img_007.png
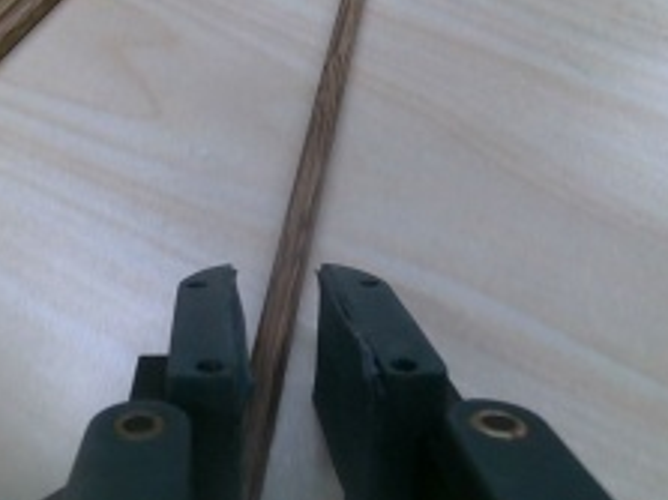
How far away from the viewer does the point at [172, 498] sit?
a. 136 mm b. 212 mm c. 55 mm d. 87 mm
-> c. 55 mm
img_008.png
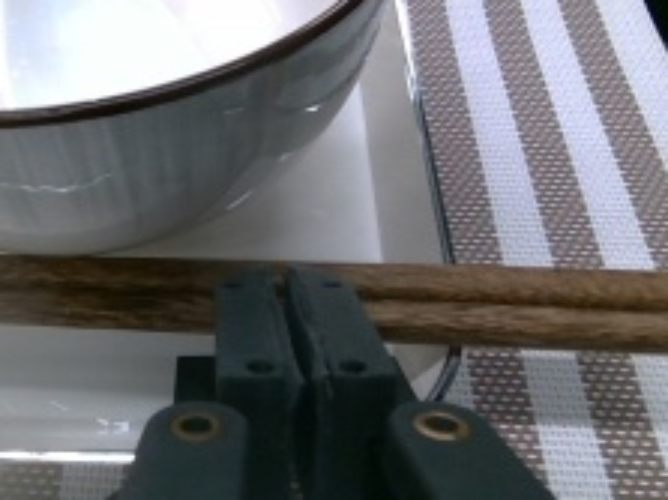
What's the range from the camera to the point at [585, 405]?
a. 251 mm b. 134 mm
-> b. 134 mm
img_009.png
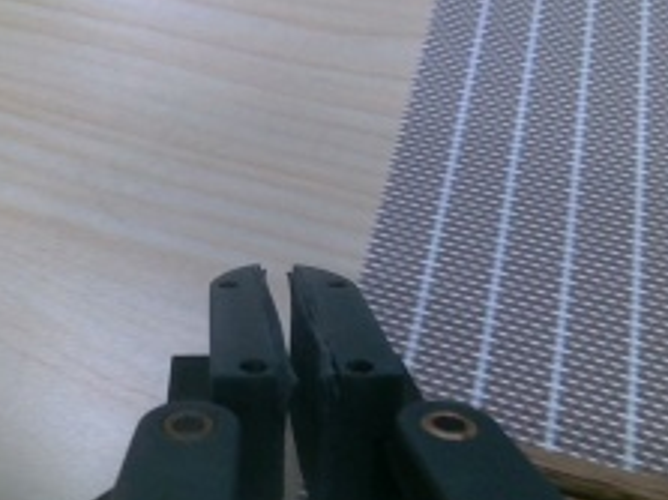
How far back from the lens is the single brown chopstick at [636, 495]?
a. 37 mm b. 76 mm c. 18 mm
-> b. 76 mm
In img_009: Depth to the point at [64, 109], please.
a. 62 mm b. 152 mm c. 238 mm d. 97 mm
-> b. 152 mm
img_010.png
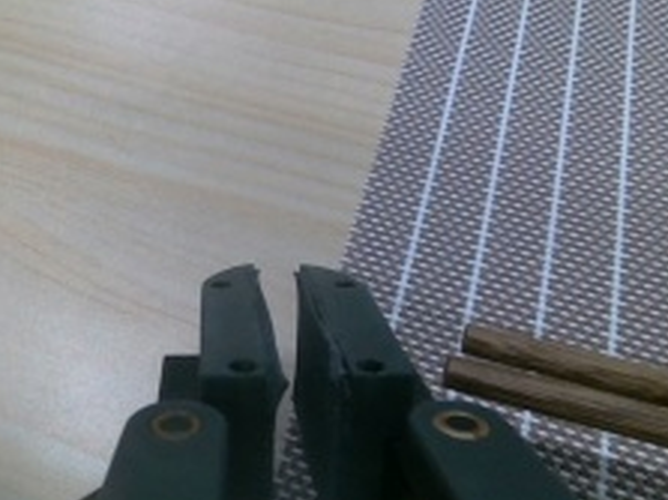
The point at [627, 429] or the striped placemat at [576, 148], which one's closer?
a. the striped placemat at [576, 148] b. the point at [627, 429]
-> b. the point at [627, 429]
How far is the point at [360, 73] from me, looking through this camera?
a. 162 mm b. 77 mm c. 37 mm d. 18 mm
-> a. 162 mm
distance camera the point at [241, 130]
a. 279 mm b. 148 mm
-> b. 148 mm
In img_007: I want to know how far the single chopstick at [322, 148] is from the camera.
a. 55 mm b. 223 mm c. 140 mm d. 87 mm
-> c. 140 mm
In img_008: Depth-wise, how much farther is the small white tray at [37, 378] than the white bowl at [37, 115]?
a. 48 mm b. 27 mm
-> a. 48 mm
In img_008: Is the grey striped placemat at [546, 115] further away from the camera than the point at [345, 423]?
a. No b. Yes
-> b. Yes
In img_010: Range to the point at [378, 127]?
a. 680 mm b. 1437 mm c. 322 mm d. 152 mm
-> d. 152 mm
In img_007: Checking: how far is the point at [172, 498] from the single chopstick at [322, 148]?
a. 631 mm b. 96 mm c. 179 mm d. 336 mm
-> b. 96 mm
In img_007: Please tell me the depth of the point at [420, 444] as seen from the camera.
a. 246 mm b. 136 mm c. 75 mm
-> c. 75 mm
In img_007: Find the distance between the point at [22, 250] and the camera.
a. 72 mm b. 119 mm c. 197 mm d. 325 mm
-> b. 119 mm
